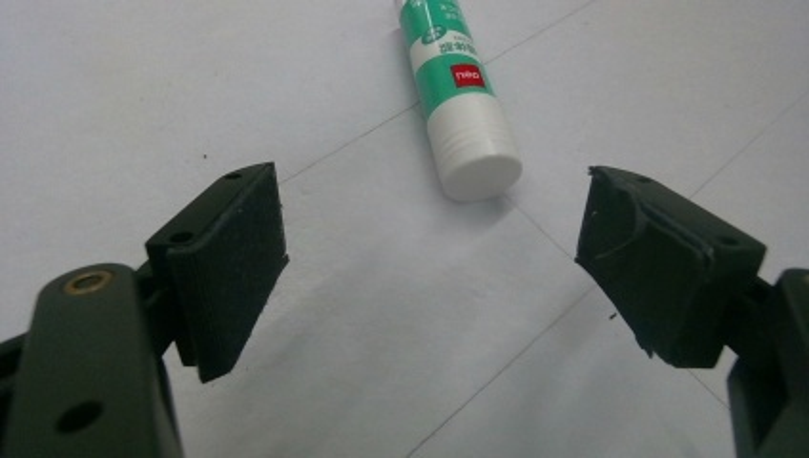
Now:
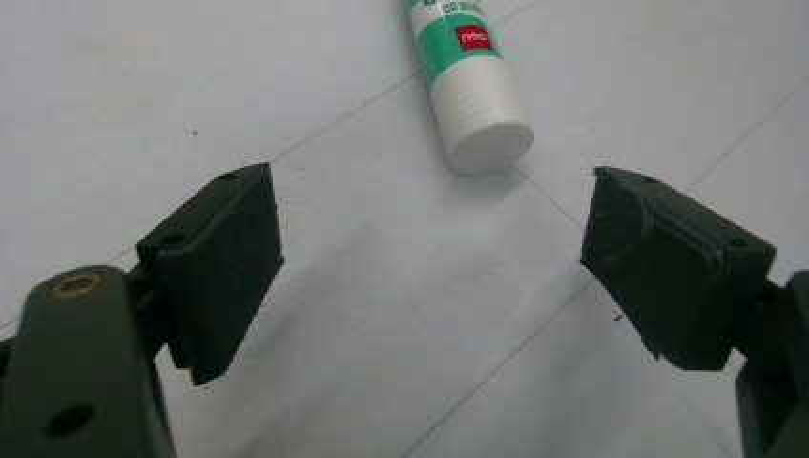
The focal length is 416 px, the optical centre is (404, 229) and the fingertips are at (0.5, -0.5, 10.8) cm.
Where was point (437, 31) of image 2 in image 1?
[434, 68]
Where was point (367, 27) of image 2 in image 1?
[369, 61]
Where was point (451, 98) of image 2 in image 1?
[446, 131]
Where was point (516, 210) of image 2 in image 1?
[505, 236]
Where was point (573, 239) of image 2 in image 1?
[558, 263]
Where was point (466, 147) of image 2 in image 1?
[459, 177]
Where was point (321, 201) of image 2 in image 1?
[322, 223]
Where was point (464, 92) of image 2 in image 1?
[458, 126]
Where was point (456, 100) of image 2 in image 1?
[451, 132]
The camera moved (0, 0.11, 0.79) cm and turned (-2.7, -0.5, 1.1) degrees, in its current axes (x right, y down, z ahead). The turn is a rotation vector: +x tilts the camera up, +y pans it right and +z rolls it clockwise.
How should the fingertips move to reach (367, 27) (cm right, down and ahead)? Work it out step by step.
Match in image 1: (369, 61)
Lens distortion: small
With the camera's turn undone = (369, 61) rotated by (2.7, 0.5, -1.1) degrees = (369, 39)
Parallax in y = 39 - 27 = 12 px
Pixels from centre = 39 - 229 = -190 px
Depth = (focal length * move down - pixels from centre * move ahead) / parallax = (416 * 0.11 - (-190) * 0.79) / 12 = (45.76 - (-150.1)) / 12 = 195.86 / 12 = 16.3 cm
Right of the camera = (x - centre x) * depth / focal length = (367 - 404) * 16.3 / 416 = -1.4 cm
Down from the camera = (y - centre y) * depth / focal length = (27 - 229) * 16.3 / 416 = -7.9 cm
From the fingertips = (right, down, depth) - fingertips = (-1.4, -7.9, 16.3) - (0.5, -0.5, 10.8) = (-1.9, -7.4, 5.5) cm
Between the fingers? no
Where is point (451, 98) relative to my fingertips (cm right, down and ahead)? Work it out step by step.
Match in image 1: (446, 131)
Lens distortion: small
With the camera's turn undone = (446, 131) rotated by (2.7, 0.5, -1.1) degrees = (448, 109)
Parallax in y = 109 - 98 = 11 px
Pixels from centre = 109 - 229 = -120 px
Depth = (focal length * move down - pixels from centre * move ahead) / parallax = (416 * 0.11 - (-120) * 0.79) / 11 = (45.76 - (-94.8)) / 11 = 140.56 / 11 = 12.8 cm
Right of the camera = (x - centre x) * depth / focal length = (451 - 404) * 12.8 / 416 = 1.4 cm
Down from the camera = (y - centre y) * depth / focal length = (98 - 229) * 12.8 / 416 = -4.0 cm
From the fingertips = (right, down, depth) - fingertips = (1.4, -4.0, 12.8) - (0.5, -0.5, 10.8) = (0.9, -3.5, 2.0) cm
Between the fingers? no
